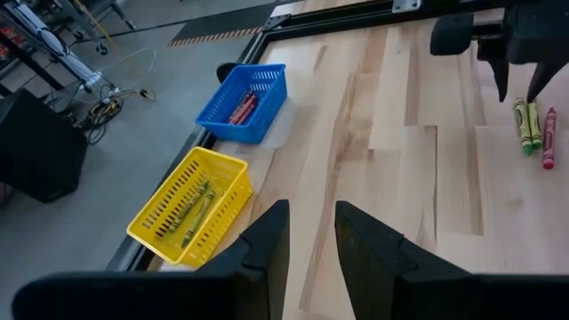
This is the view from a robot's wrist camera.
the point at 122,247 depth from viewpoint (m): 1.59
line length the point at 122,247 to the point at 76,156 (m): 1.12
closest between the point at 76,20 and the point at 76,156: point at 76,156
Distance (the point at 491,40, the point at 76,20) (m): 4.68
